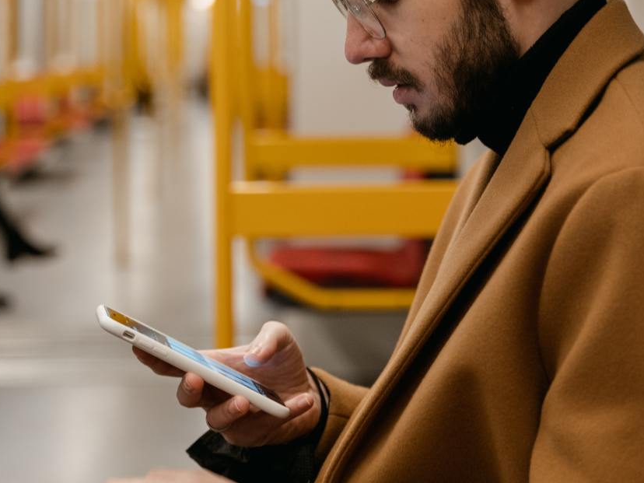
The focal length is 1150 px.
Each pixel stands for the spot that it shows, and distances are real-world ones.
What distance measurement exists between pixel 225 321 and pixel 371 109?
3.14 metres

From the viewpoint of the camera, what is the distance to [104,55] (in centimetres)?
793

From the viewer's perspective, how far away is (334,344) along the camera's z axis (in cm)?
471

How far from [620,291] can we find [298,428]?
62cm

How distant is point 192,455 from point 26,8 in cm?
1481

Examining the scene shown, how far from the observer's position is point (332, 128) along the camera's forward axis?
17.7ft

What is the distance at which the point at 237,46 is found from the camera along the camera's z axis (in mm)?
3580

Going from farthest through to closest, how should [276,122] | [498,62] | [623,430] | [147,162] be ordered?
[147,162] → [276,122] → [498,62] → [623,430]

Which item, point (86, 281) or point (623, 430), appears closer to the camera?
point (623, 430)

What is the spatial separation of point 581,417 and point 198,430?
9.53ft

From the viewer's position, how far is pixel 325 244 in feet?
17.7

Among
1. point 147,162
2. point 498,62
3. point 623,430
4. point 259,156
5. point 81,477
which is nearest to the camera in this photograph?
point 623,430

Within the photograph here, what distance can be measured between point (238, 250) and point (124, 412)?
3.14 metres

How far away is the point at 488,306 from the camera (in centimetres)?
104

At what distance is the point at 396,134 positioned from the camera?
5126mm

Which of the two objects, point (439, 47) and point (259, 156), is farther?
point (259, 156)

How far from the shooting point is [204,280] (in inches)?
249

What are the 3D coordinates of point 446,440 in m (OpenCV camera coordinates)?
(0.12, 0.19, 1.09)

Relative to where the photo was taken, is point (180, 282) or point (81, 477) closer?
point (81, 477)

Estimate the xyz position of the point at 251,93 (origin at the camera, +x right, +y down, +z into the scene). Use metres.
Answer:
(-0.22, -0.47, 3.68)

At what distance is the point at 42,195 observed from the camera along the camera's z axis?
10.9 meters

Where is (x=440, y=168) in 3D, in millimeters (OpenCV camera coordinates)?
(439, -271, 4250)

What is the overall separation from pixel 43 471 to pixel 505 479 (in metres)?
2.58
